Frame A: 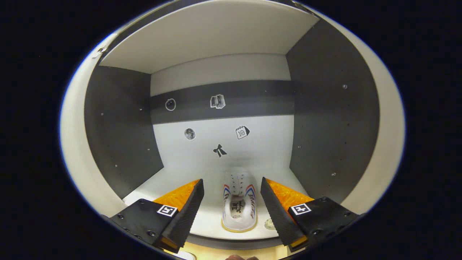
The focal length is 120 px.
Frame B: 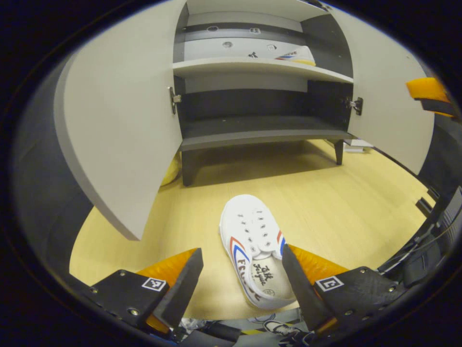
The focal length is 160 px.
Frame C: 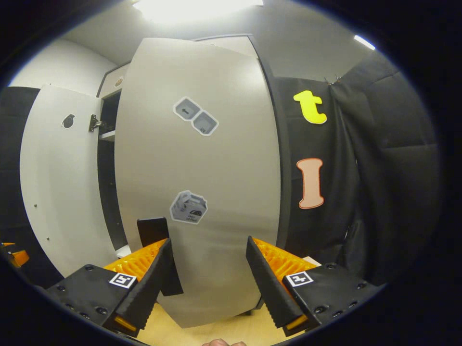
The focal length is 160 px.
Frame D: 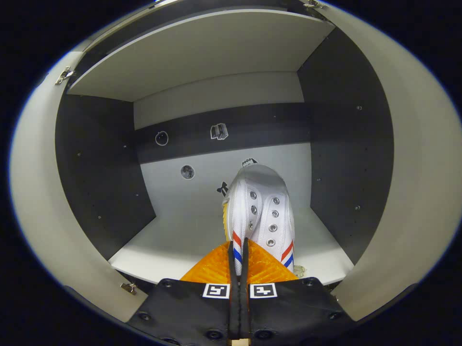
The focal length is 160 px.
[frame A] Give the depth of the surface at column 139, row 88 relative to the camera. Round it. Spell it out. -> Twenty-seven centimetres.
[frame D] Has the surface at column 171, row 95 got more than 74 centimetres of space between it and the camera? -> Nope.
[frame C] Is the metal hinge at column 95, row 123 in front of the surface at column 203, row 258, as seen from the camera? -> Nope.
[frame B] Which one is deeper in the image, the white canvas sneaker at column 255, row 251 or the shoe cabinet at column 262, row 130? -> The shoe cabinet.
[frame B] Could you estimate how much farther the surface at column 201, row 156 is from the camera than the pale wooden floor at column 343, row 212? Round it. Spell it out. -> Twenty-six centimetres.
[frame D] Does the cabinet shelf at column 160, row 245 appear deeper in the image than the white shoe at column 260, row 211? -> Yep.
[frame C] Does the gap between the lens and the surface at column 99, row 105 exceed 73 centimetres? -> Nope.
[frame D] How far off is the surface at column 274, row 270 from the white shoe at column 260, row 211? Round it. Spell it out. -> Eight centimetres.
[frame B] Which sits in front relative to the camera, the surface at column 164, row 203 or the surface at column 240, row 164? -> The surface at column 164, row 203.
